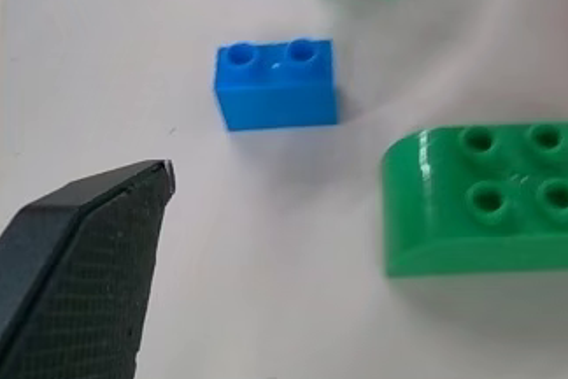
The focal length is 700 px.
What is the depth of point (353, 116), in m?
0.198
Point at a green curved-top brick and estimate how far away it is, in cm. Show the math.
Pixel: (512, 197)
Edge pixels: (507, 123), (514, 270)
Apparent size = sqrt((514 - 507)^2 + (270 - 123)^2) = 147 px
Physical size: about 3.6 cm
Depth = focal length * physical size / apparent size = 700 * 3.6 / 147 = 17.1 cm
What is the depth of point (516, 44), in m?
0.212
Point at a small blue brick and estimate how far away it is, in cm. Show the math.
Pixel: (279, 83)
Edge pixels: (214, 88), (333, 81)
Apparent size = sqrt((333 - 214)^2 + (88 - 81)^2) = 119 px
Physical size: about 3.2 cm
Depth = focal length * physical size / apparent size = 700 * 3.2 / 119 = 18.8 cm
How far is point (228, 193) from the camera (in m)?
0.185
